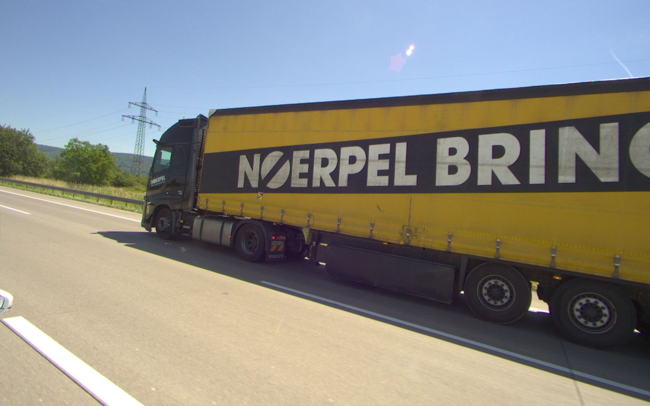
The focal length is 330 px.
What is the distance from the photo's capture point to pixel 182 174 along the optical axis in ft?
33.1

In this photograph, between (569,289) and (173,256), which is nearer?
(569,289)

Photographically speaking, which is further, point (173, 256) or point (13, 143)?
point (13, 143)

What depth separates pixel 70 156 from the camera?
172ft

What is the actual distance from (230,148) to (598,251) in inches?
325

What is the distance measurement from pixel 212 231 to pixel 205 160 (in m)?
2.06

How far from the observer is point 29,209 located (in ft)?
49.4

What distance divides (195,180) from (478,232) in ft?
25.8

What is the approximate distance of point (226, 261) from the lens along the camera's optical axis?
328 inches

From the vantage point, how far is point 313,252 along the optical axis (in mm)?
8713

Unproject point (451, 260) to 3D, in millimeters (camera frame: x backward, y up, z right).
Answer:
(-6573, -912, 2453)

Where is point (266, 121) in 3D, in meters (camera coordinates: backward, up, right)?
(-8.66, 2.26, -1.56)

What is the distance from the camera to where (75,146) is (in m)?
53.7

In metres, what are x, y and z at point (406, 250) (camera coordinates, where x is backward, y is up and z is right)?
(-7.05, -0.78, 1.69)

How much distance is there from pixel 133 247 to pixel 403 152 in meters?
7.15

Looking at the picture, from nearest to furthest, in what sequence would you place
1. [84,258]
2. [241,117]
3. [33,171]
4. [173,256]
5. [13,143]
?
[84,258]
[173,256]
[241,117]
[13,143]
[33,171]

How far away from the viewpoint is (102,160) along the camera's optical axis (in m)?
55.5

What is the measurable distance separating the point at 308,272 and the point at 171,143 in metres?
5.87

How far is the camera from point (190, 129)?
33.8 feet

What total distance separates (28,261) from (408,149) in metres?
7.21

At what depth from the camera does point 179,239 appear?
1022 cm

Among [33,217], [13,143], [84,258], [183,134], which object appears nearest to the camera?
[84,258]

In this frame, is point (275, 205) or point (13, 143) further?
point (13, 143)
